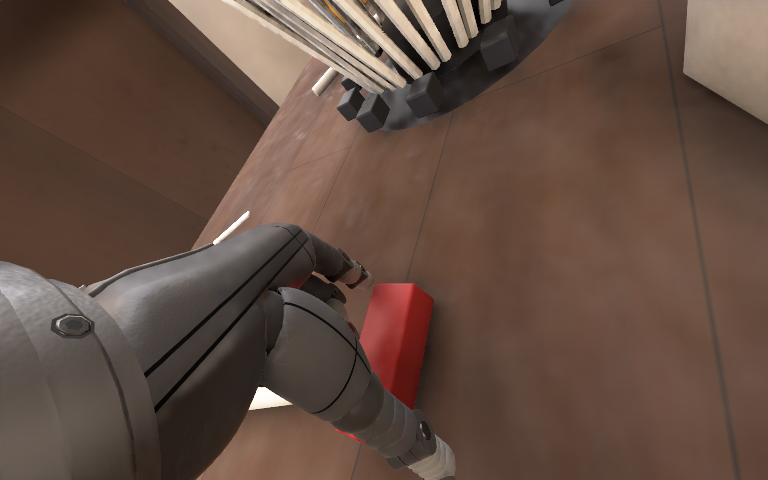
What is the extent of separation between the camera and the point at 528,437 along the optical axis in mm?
121

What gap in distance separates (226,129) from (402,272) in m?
1.313

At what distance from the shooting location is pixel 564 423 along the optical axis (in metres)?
0.116

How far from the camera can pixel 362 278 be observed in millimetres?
169

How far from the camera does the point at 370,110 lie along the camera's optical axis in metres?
0.291

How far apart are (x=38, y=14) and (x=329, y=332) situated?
4.663 feet

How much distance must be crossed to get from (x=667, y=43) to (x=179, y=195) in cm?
130.0

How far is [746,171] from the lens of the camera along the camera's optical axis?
122mm

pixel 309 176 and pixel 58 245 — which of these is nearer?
pixel 309 176

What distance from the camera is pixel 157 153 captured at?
104.8 cm

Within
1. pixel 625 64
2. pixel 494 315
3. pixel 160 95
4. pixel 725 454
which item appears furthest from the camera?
pixel 160 95

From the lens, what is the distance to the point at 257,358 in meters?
0.063

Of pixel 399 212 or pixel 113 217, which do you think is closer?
pixel 399 212

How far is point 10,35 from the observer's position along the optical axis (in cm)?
81.2

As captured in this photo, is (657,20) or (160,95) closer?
(657,20)

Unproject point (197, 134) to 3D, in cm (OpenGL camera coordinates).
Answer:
(-72.3, 40.9, -114.7)

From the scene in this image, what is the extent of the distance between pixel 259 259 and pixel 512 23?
25.4cm

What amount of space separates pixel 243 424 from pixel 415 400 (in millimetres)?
156

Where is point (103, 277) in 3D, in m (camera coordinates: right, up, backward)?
(-0.876, -0.117, -0.925)

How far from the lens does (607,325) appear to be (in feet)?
0.406

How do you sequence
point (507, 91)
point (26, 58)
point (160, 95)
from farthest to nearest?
point (160, 95)
point (26, 58)
point (507, 91)

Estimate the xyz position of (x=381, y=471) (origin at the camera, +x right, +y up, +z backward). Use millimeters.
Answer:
(-1, -116, -149)

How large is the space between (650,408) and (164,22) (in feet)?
4.933
